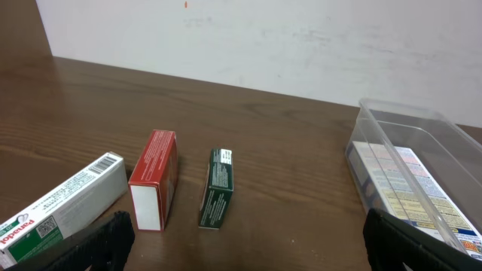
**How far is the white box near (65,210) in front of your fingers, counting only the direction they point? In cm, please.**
9.6

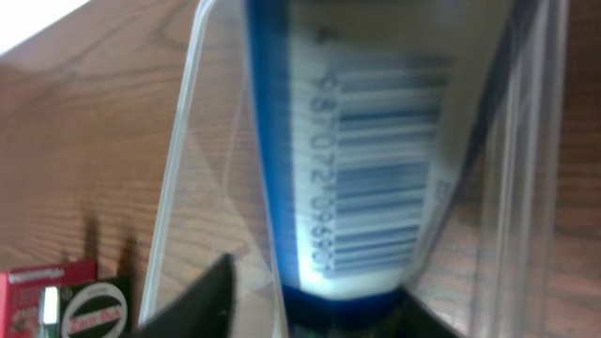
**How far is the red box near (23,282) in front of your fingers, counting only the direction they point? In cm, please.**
12.6

